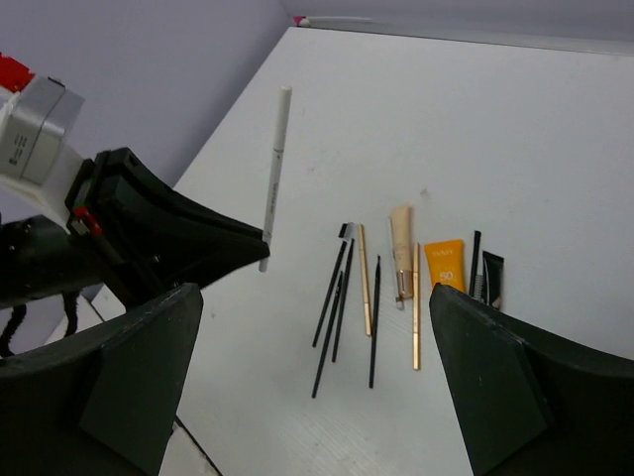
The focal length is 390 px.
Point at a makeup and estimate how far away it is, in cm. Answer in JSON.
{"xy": [443, 255], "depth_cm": 45.4}
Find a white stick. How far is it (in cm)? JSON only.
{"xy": [264, 237], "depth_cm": 30.4}
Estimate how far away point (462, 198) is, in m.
0.487
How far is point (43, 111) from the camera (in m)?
0.185
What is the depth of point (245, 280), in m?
0.590
